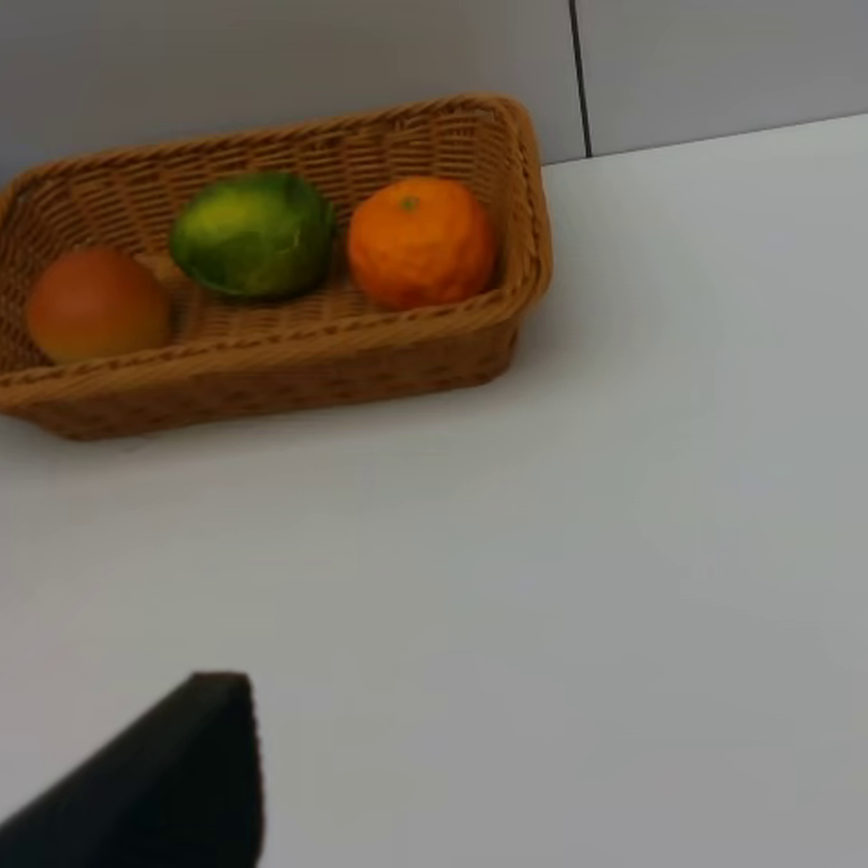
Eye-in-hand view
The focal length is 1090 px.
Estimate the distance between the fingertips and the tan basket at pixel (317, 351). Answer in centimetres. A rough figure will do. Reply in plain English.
Right now, the tan basket at pixel (317, 351) is 39 cm from the gripper tips.
